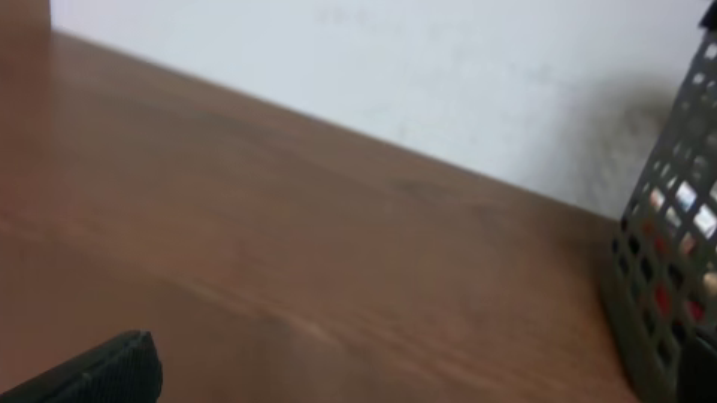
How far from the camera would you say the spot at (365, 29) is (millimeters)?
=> 576 mm
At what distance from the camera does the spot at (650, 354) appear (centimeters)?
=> 34.4 cm
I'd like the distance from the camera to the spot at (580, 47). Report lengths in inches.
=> 20.8 in
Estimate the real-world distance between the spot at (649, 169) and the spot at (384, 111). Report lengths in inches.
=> 12.5 in
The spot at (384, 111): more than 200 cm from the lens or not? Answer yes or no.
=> no
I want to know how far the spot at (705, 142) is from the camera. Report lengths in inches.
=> 13.2 in
